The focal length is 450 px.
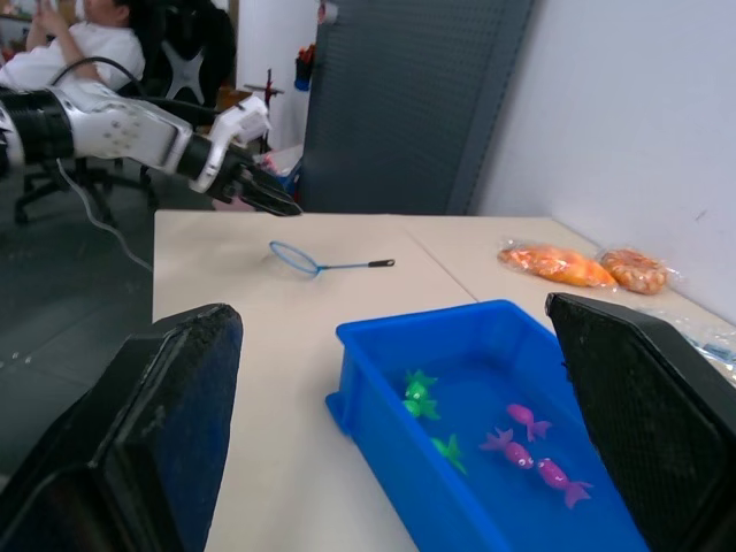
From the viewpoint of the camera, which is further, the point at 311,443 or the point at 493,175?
the point at 493,175

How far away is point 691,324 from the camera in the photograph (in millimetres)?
623

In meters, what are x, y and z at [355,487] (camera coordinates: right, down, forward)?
(-0.008, 0.147, 0.309)

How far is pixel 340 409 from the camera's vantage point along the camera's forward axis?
350 millimetres

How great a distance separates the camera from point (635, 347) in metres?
0.07

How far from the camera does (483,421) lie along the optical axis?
1.194 ft

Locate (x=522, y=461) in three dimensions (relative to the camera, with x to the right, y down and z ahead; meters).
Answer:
(0.112, 0.137, 0.327)

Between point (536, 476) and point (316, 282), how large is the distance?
30.2cm

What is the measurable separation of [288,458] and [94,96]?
0.36 m

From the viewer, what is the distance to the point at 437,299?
1.835 ft

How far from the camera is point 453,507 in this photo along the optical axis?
0.768 ft

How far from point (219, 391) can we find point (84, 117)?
417 mm

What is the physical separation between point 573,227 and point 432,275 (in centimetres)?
43.4

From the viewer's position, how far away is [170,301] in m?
0.44

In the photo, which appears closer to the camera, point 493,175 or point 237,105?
point 237,105

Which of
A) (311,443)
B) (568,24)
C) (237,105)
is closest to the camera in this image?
(311,443)

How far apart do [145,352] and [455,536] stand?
22.6 cm

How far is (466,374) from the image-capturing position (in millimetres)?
417

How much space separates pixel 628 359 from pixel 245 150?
0.48 metres

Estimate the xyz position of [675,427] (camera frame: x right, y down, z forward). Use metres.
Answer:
(0.043, 0.022, 0.063)

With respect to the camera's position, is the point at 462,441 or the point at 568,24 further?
the point at 568,24

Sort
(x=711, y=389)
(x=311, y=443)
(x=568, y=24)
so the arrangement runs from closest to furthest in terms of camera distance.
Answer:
(x=711, y=389) → (x=311, y=443) → (x=568, y=24)

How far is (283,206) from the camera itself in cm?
52.8
